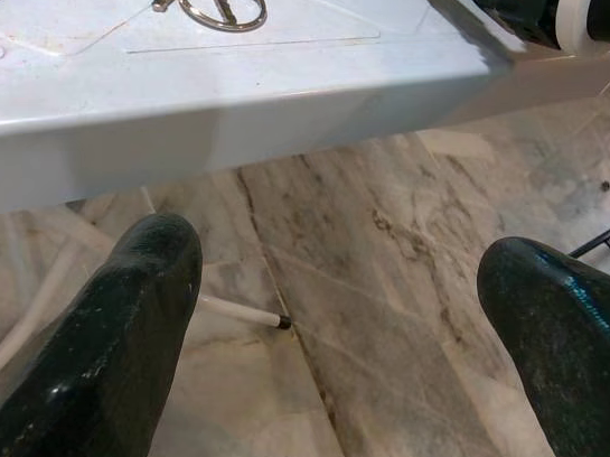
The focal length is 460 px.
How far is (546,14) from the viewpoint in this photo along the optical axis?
0.709 feet

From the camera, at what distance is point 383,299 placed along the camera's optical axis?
988mm

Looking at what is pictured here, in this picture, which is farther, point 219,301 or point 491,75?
point 219,301

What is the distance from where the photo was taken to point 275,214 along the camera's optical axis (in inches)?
40.34

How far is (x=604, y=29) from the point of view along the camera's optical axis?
0.201m

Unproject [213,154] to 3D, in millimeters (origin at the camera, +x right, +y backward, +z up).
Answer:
(-36, -181, 30)

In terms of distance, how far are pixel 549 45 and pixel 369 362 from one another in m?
0.768

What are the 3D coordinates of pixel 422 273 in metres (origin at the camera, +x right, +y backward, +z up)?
(0.275, -1.056, -0.107)

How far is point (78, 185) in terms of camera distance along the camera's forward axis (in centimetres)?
16.0

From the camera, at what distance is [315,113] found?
19.3cm

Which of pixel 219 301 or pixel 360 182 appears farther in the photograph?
pixel 360 182

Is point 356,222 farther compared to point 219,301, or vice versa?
point 356,222

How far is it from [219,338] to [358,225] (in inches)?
16.50

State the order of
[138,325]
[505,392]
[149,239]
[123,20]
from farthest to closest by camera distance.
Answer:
[505,392]
[123,20]
[149,239]
[138,325]

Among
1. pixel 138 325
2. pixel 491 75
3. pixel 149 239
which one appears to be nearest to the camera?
pixel 138 325

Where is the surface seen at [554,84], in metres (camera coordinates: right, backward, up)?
(0.154, -0.275, 0.089)

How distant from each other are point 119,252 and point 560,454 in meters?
0.083

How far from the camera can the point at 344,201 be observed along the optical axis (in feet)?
3.625

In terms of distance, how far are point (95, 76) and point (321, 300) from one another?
817 millimetres

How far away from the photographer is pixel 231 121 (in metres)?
0.176

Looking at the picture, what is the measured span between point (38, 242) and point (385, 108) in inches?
34.60

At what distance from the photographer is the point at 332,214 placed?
1.071 meters

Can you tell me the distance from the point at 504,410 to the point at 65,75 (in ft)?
3.341
